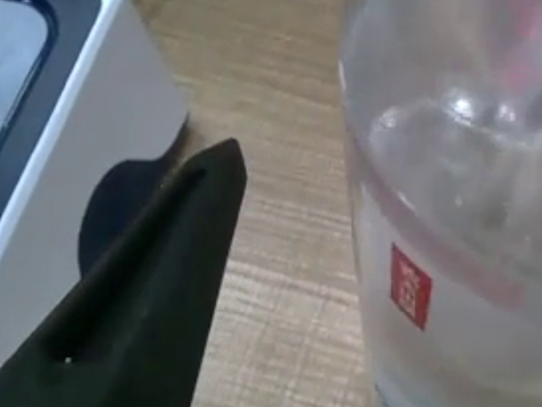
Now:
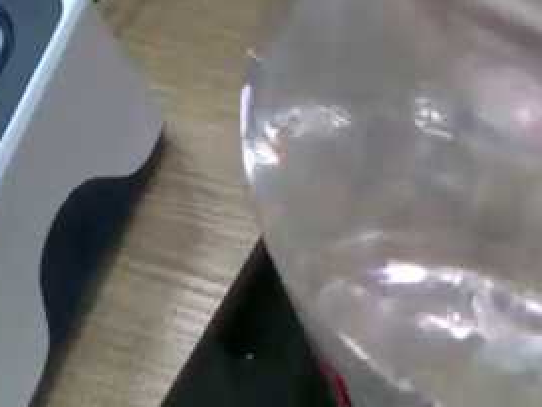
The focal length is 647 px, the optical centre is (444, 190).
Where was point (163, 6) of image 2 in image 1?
[185, 2]
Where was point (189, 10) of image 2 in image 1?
[210, 6]
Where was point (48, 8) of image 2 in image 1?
[89, 2]
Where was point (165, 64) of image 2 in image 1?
[188, 57]
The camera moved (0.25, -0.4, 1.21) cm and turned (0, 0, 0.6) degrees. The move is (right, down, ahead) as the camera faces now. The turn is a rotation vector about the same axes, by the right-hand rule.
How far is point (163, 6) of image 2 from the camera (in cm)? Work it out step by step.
Same point in image 1: (185, 2)
Lens distortion: small
Corrected for the turn = (185, 2) rotated by (0, 0, -0.6) degrees = (183, 5)
Shift in x = 183 - 163 = 20 px
Pixels from centre = 183 - 444 = -261 px
Depth = (focal length * move right - pixels from centre * move ahead) / shift = (647 * 0.25 - (-261) * 1.21) / 20 = (161.75 - (-315.81)) / 20 = 477.56 / 20 = 23.9 cm
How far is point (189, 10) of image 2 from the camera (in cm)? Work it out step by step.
Same point in image 1: (210, 6)
Lens distortion: small
Corrected for the turn = (210, 6) rotated by (0, 0, -0.6) degrees = (208, 8)
Shift in x = 208 - 189 = 19 px
Pixels from centre = 208 - 444 = -236 px
Depth = (focal length * move right - pixels from centre * move ahead) / shift = (647 * 0.25 - (-236) * 1.21) / 19 = (161.75 - (-285.56)) / 19 = 447.31 / 19 = 23.5 cm
